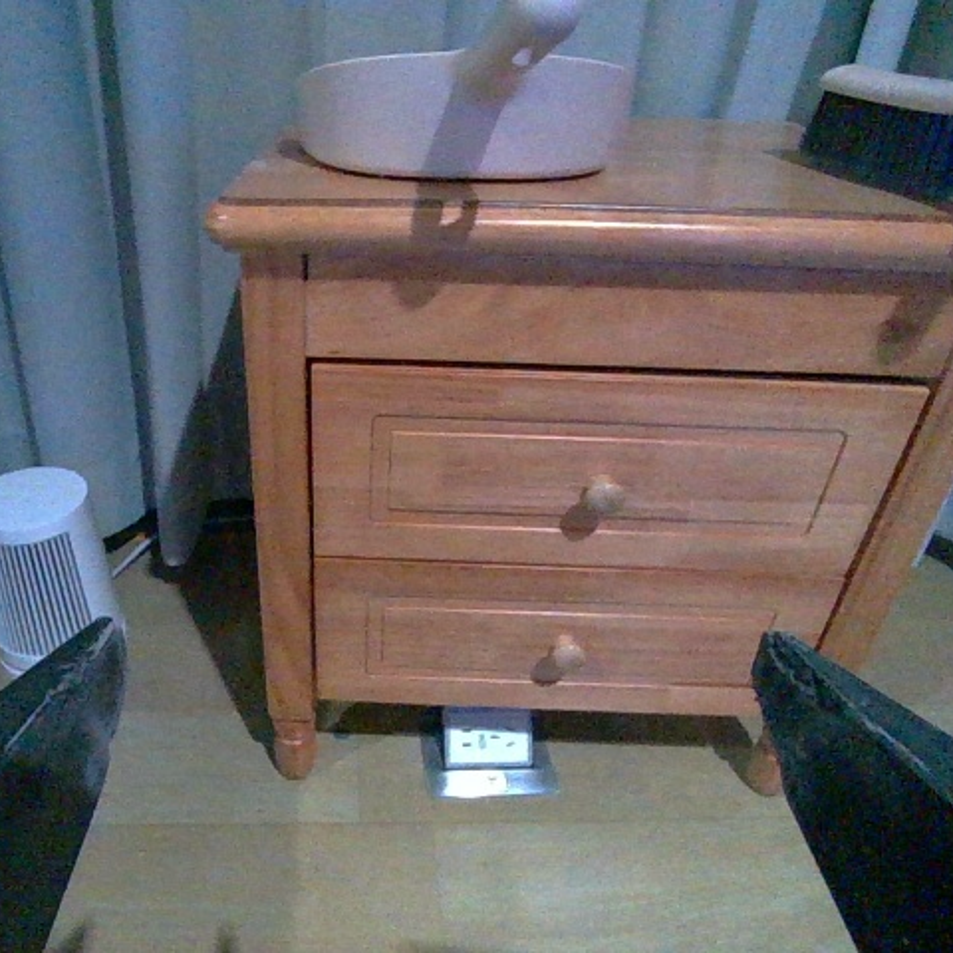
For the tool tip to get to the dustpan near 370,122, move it one centimetre to the left, two centimetres up and forty-two centimetres forward.
